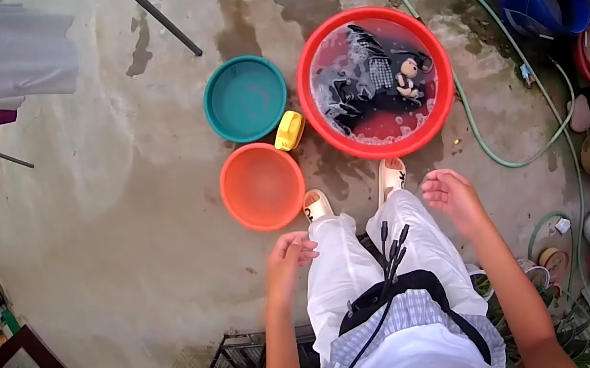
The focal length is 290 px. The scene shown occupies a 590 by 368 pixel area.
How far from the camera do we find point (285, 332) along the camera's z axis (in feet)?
1.271

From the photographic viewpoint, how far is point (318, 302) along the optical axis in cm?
61.0

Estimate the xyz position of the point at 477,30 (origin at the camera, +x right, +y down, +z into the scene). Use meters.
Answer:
(0.810, -0.706, 1.009)

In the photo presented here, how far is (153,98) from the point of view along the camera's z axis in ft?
4.408

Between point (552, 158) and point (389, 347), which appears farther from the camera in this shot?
point (552, 158)

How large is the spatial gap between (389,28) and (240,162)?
2.610ft

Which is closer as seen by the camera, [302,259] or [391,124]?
[302,259]

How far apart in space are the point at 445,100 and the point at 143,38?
1494 mm

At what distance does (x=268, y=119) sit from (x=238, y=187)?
308mm

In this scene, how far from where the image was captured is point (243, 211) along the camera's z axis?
126.7cm

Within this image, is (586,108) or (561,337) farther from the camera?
(586,108)

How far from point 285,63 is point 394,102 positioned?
532 mm

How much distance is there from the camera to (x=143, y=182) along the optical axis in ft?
4.701

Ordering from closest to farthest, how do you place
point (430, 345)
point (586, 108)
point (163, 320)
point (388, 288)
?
point (430, 345) < point (388, 288) < point (586, 108) < point (163, 320)

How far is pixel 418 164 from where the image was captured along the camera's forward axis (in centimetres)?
114.8

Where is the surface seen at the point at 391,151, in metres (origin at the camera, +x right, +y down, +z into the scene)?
(0.359, -0.121, 1.049)

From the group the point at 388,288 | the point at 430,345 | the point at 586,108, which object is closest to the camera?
the point at 430,345

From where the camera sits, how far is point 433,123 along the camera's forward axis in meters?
0.986

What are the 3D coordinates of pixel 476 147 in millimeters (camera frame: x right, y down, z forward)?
(793, -165, 1106)

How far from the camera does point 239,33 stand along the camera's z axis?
121.5 cm

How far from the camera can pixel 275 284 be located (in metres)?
0.399

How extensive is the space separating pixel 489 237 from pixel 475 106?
39.37 inches

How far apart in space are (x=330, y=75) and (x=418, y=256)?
0.761 metres
